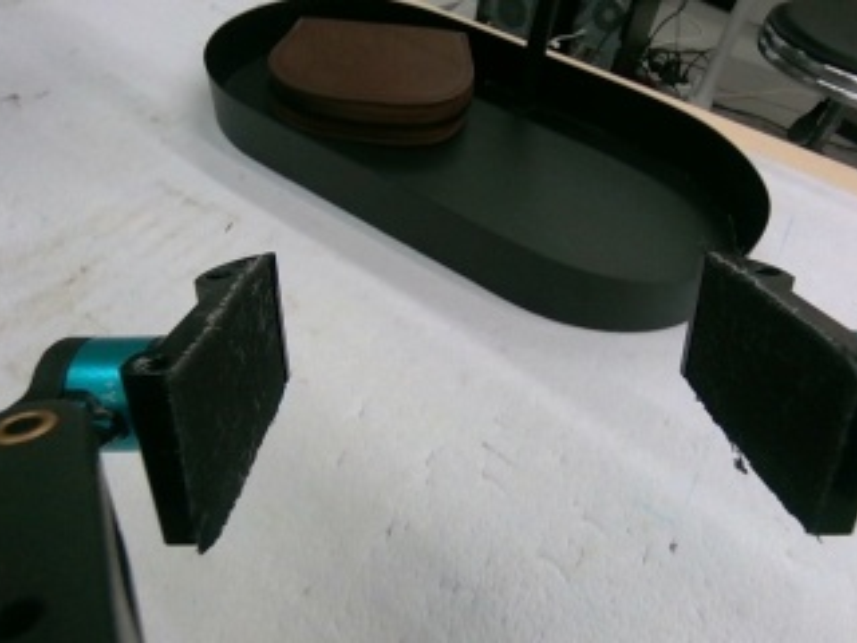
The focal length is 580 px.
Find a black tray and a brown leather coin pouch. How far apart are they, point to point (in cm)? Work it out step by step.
Black tray: at (574, 202), depth ≈ 28.9 cm
Brown leather coin pouch: at (370, 79), depth ≈ 29.3 cm
Gap in the image plane ≈ 12.0 cm
Depth gap = 29.3 - 28.9 = 0.4 cm
Straight-line distance = √(gap in the image plane² + depth gap²) = √(12.0² + 0.4²) = 12.0 cm
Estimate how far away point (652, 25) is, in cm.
167.1
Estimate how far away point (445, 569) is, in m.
0.166
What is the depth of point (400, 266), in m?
0.247
